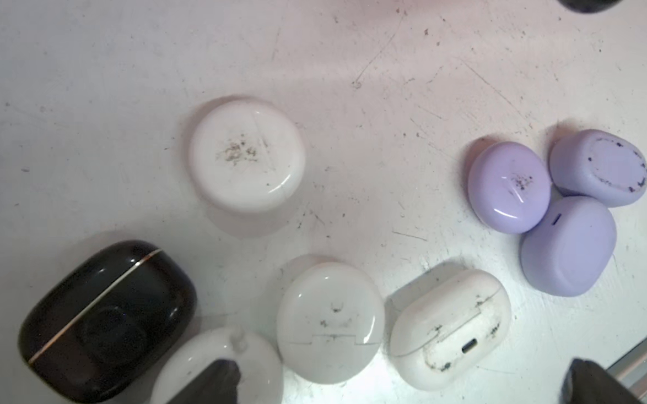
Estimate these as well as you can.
Which is closer to the camera if you compare point (325, 148) and the white case at (266, 381)?
(a) point (325, 148)
(b) the white case at (266, 381)

(b) the white case at (266, 381)

So how far away from us is point (270, 224) in this picture?
(a) 130 millimeters
(b) 399 millimeters
(c) 275 millimeters
(d) 189 millimeters

(d) 189 millimeters

I'd like the distance from the camera to point (507, 105).
(a) 434 millimeters
(b) 209 millimeters

(b) 209 millimeters

Let me check the distance from point (270, 224) to the white case at (266, 381).
(a) 63 millimeters
(b) 39 millimeters

(a) 63 millimeters

Distance of point (237, 126) from the lens?
(a) 362 millimeters
(b) 171 millimeters
(c) 770 millimeters

(b) 171 millimeters

So is point (224, 351) further from the camera than 220 millimeters, would you say?
(a) Yes
(b) No

(b) No

